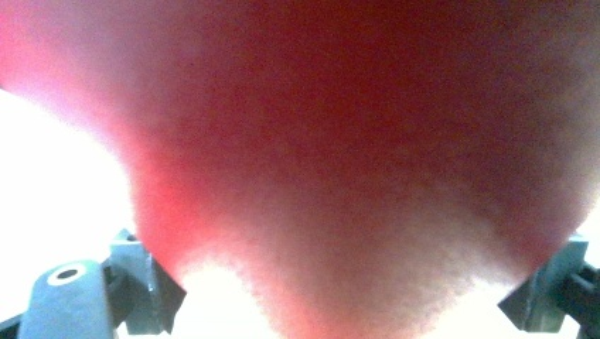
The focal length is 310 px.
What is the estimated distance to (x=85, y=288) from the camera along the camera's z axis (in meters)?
0.060

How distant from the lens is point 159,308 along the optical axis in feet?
0.239

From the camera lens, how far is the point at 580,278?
0.220 ft

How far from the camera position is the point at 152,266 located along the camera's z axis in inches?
2.72

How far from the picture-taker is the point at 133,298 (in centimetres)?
7.2

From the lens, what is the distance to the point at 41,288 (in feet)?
0.196

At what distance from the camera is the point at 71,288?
0.198ft
